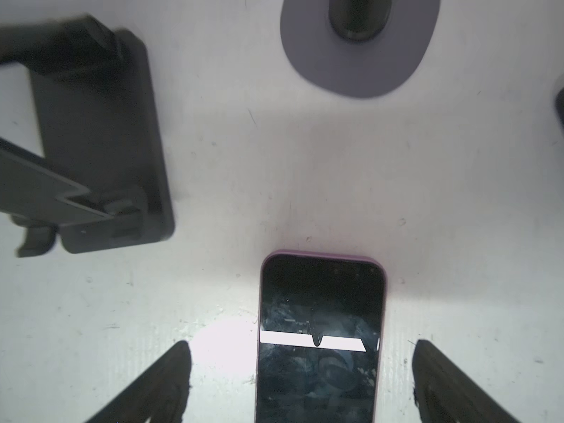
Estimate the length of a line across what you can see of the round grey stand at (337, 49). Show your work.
Actual size ~ 7.9 cm
Opposite edges: (284, 49), (426, 49)
Size in the image = 426 - 284 = 142 px
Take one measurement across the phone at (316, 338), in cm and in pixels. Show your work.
Actual size ~ 7.2 cm
Opposite edges: (258, 336), (380, 342)
Size in the image = sqrt((380 - 258)**2 + (342 - 336)**2) = 122 px
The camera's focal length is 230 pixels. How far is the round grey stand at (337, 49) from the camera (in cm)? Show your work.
Distance = focal length * actual size / size in the image = 230 * 7.9 / 142 = 12.8 cm
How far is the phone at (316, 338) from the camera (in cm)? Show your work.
Distance = focal length * actual size / size in the image = 230 * 7.2 / 122 = 13.6 cm
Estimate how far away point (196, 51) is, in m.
0.141
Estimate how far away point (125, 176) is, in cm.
14.2
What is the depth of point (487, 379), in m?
0.138
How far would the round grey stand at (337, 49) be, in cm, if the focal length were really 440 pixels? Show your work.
Distance = focal length * actual size / size in the image = 440 * 7.9 / 142 = 24.5 cm
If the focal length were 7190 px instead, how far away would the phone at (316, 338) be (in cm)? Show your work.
Distance = focal length * actual size / size in the image = 7190 * 7.2 / 122 = 424.3 cm
